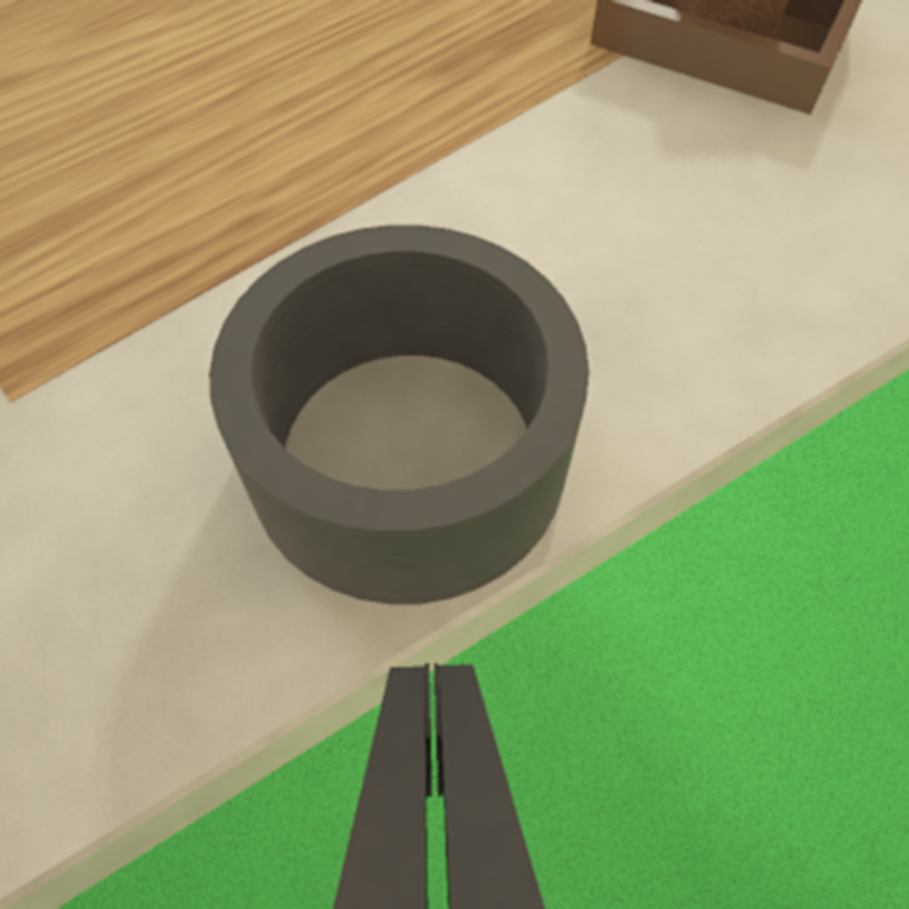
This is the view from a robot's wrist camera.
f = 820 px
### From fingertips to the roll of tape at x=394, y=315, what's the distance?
13cm

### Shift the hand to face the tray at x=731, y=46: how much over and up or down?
Right 13cm / up 16cm

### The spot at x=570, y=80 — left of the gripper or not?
No

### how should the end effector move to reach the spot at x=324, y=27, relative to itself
Left 4cm / up 18cm / forward 26cm

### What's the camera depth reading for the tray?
33cm

